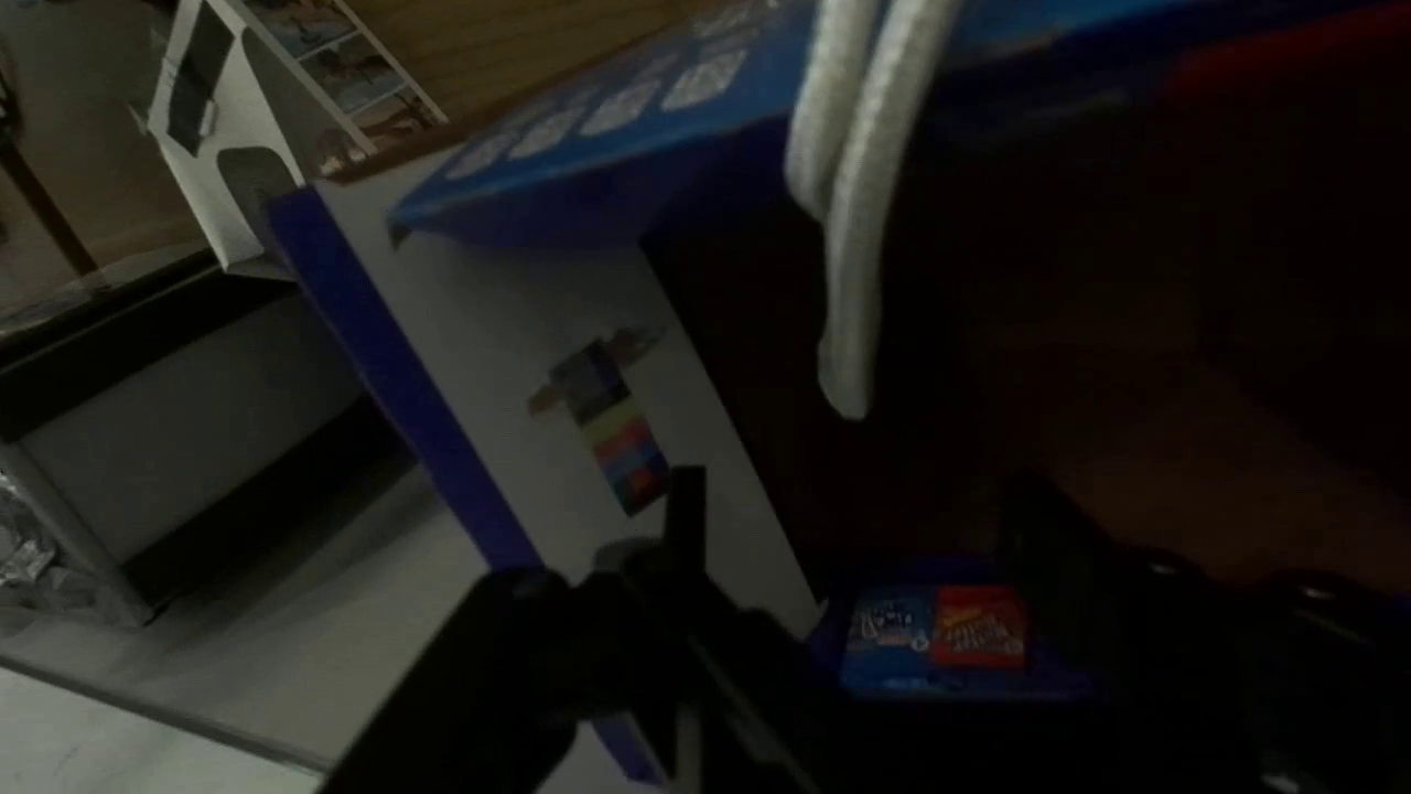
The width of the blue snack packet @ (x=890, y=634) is 2 cm.
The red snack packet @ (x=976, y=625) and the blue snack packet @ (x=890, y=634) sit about 2 cm from each other.
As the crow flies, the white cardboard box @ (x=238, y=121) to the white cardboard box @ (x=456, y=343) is 31 cm.
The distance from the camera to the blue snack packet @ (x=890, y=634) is 22 cm.
